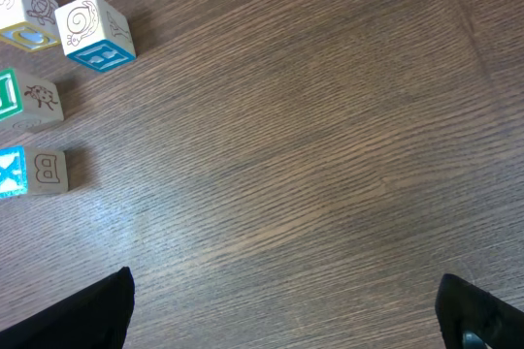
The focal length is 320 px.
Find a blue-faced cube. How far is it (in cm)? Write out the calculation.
Location: (95, 32)
Endpoints: (62, 42), (128, 27)
Size in pixels = √((128 − 62)² + (42 − 27)²) = 68 px
Real size ≈ 4.1 cm
Distance from the camera = focal length × real size / size in pixels = 320 × 4.1 / 68 = 19.3 cm
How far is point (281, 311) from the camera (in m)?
0.192
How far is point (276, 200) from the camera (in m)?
0.196
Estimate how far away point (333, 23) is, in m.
0.196
